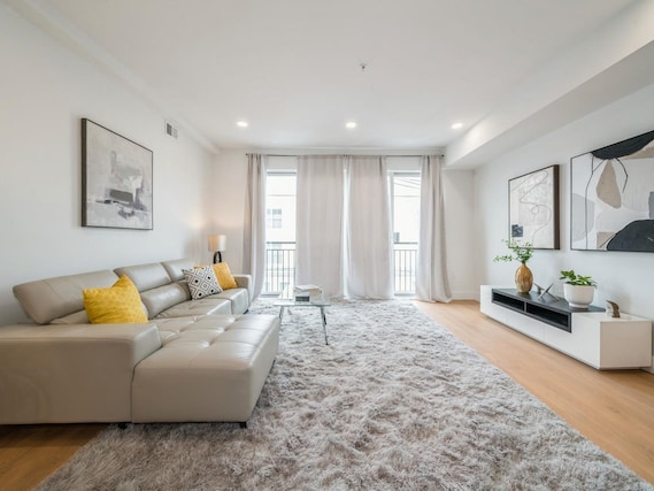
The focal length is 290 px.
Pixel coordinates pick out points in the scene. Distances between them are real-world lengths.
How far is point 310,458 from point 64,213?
2522 millimetres

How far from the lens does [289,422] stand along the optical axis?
166 centimetres

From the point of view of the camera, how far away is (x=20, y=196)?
192 centimetres

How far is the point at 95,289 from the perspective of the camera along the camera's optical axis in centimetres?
198

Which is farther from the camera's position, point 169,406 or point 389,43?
point 389,43

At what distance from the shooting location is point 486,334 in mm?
3297

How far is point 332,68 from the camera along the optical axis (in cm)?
266

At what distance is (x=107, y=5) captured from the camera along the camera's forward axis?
195 centimetres

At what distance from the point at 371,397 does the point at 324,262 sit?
3.24 metres

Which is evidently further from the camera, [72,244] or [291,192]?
[291,192]

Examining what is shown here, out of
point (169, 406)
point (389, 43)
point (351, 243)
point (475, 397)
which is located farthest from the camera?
point (351, 243)

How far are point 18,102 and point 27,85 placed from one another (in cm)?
15

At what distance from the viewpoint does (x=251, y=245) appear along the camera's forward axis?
502 cm

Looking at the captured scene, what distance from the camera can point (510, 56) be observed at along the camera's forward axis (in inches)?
97.5

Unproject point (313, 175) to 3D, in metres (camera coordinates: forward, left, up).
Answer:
(5.06, 0.25, 1.25)

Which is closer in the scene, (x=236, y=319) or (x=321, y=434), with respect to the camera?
(x=321, y=434)

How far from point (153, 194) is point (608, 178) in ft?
15.5

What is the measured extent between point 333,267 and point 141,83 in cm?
361

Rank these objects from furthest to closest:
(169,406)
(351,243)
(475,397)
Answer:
(351,243) > (475,397) > (169,406)

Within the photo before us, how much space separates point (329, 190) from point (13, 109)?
3.84 metres

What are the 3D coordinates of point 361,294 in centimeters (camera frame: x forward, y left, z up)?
(505, -61, -87)

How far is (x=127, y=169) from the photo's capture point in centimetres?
289

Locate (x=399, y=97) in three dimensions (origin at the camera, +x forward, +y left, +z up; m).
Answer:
(3.21, -0.81, 1.67)
